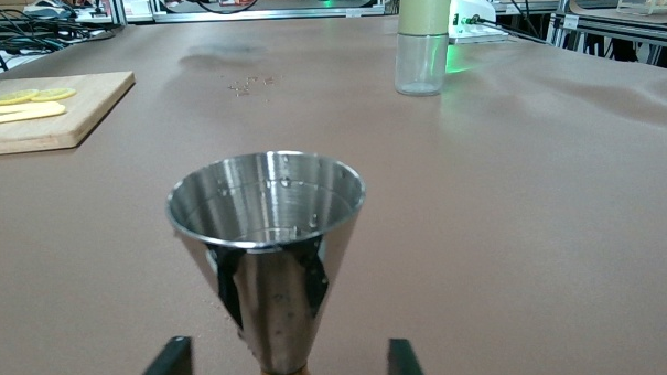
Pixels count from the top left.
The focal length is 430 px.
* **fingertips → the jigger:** 6.8 cm
